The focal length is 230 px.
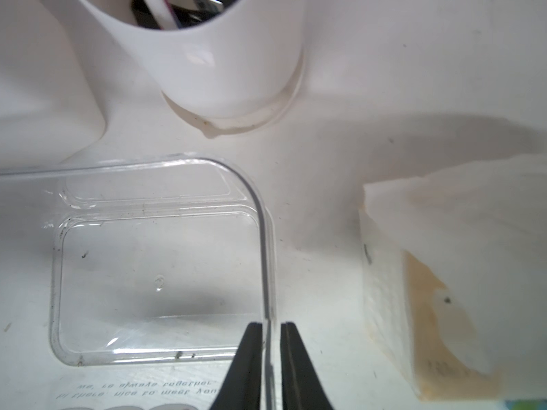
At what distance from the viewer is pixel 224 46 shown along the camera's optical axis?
3.78 inches

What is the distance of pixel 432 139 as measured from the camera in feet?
0.623

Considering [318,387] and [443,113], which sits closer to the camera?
[318,387]

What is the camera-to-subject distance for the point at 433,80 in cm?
19.5

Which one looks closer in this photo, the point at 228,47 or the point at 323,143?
the point at 228,47

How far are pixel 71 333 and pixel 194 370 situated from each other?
0.319 feet

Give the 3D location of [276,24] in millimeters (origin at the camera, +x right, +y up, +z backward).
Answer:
(1, 74, -100)

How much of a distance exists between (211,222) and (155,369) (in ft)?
0.355

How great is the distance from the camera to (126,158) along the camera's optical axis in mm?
188

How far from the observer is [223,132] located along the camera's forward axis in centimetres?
19.0

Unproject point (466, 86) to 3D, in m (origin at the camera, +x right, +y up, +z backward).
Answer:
(0.162, 0.093, -0.195)

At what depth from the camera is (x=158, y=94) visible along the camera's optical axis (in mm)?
194

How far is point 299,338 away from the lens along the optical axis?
83 millimetres

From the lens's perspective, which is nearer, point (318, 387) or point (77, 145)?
point (318, 387)

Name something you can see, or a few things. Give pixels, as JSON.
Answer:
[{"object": "tissue paper", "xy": [473, 212]}, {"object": "tissue box", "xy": [488, 273]}]

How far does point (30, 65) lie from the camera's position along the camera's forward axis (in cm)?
13.1

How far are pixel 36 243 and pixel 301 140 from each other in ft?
0.745

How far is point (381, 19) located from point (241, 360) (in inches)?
10.14
